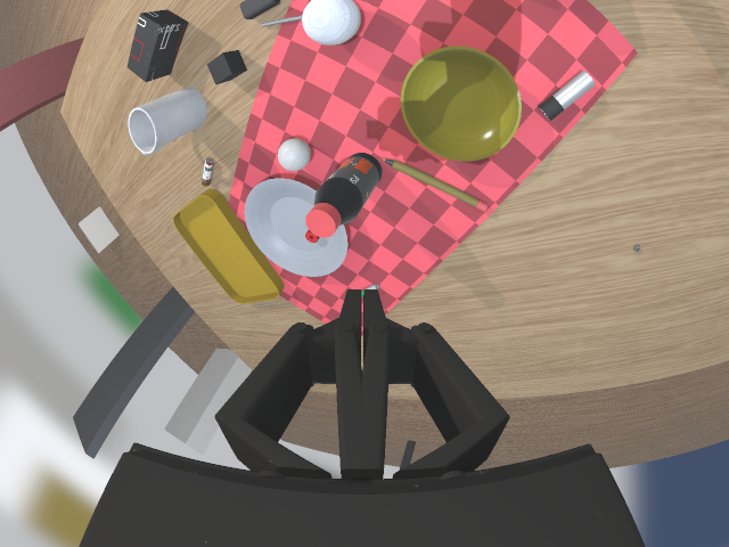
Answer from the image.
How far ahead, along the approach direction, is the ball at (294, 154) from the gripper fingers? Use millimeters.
245 mm.
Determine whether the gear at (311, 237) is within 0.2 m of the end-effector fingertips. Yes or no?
No
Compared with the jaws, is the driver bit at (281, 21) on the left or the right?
Should be left.
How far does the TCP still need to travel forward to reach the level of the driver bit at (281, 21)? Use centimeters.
I'd say 23.4 cm.
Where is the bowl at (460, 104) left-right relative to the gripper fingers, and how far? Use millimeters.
Approximately 99 mm right.
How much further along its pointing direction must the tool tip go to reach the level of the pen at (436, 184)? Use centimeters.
22.8 cm.
